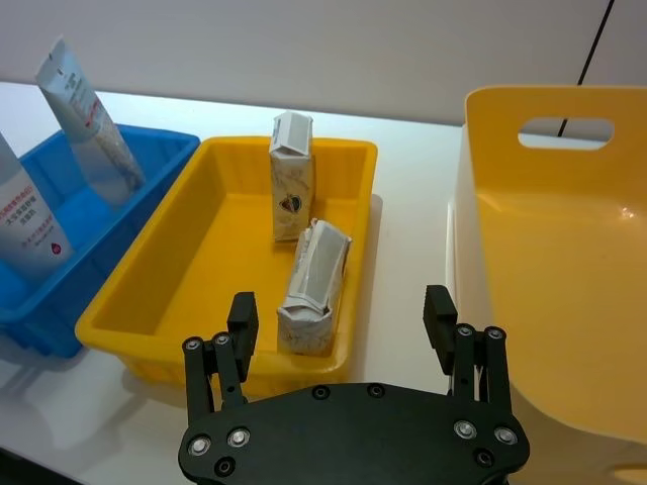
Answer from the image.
Going straight from the leaning box @ x=315, y=284 to pixel x=436, y=207 covers 26cm.
Seen from the camera, the leaning box @ x=315, y=284 lies at a depth of 20cm.
Along the camera's viewing axis, pixel x=436, y=207 is 42cm out.
The camera sees pixel x=322, y=120 at a depth of 55cm.
The image puts pixel x=333, y=253 at a depth of 22cm.
The distance from the camera to pixel x=327, y=57 is 52cm.
In this image, the depth of pixel x=349, y=153 is roughly 38cm.
